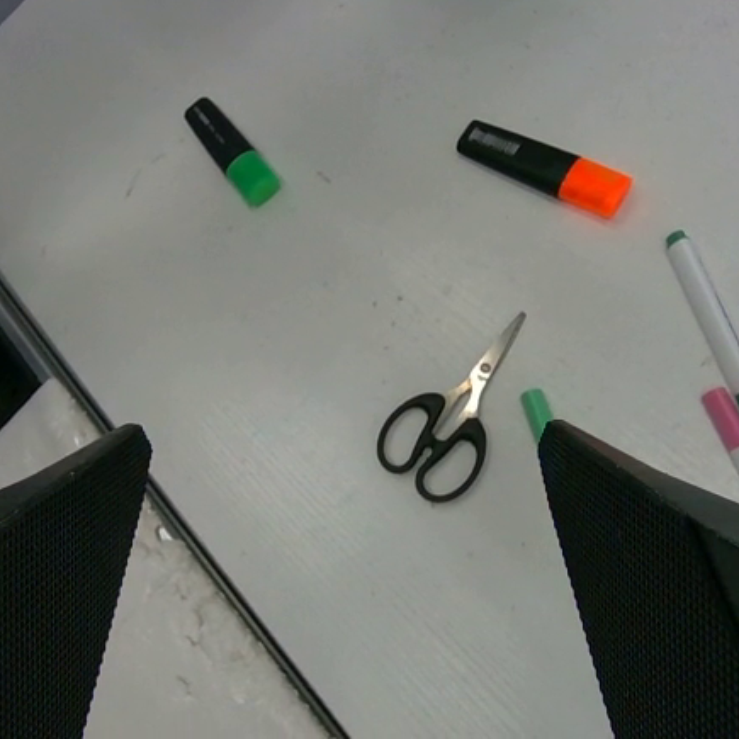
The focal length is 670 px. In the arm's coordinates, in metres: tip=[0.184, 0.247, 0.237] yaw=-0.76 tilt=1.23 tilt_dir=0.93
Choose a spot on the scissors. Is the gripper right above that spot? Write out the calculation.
Scissors: pixel (440, 406)
Spot straight below the gripper: (482, 508)
Error right in the image: about -0.019 m
Error up in the image: about 0.055 m
Image right, in the arm's axes = (cos(yaw), sin(yaw)) = (cos(-0.76), sin(-0.76)) = (0.725, -0.689)
Image up, in the arm's axes = (-sin(yaw), cos(yaw)) = (0.689, 0.725)
Move = error right * image right + error up * image up = -0.019 * (0.725, -0.689) + 0.055 * (0.689, 0.725) = (0.024, 0.053) m
New position = tip + move = (0.184, 0.247) + (0.024, 0.053) = (0.208, 0.300) m
Length of the move = sqrt(0.024^2 + 0.053^2) = 0.058 m
Lined up (within 0.02 m)? 0.058 >= 0.02, so no
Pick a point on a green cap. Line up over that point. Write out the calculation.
Green cap: pixel (252, 174)
Spot straight below the gripper: (482, 508)
Error right in the image: about -0.136 m
Error up in the image: about 0.220 m
Image right, in the arm's axes = (cos(yaw), sin(yaw)) = (cos(-0.76), sin(-0.76)) = (0.725, -0.689)
Image up, in the arm's axes = (-sin(yaw), cos(yaw)) = (0.689, 0.725)
Move = error right * image right + error up * image up = -0.136 * (0.725, -0.689) + 0.220 * (0.689, 0.725) = (0.053, 0.253) m
New position = tip + move = (0.184, 0.247) + (0.053, 0.253) = (0.237, 0.500) m
Length of the move = sqrt(0.053^2 + 0.253^2) = 0.258 m
Already lined up (within 0.02 m)? 0.258 >= 0.02, so no
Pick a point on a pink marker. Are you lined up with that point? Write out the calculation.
Pink marker: pixel (722, 411)
Spot straight below the gripper: (482, 508)
Error right in the image: about 0.122 m
Error up in the image: about 0.041 m
Image right, in the arm's axes = (cos(yaw), sin(yaw)) = (cos(-0.76), sin(-0.76)) = (0.725, -0.689)
Image up, in the arm's axes = (-sin(yaw), cos(yaw)) = (0.689, 0.725)
Move = error right * image right + error up * image up = 0.122 * (0.725, -0.689) + 0.041 * (0.689, 0.725) = (0.117, -0.054) m
New position = tip + move = (0.184, 0.247) + (0.117, -0.054) = (0.301, 0.193) m
Length of the move = sqrt(0.117^2 + (-0.054)^2) = 0.129 m
Lined up (within 0.02 m)? 0.129 >= 0.02, so no
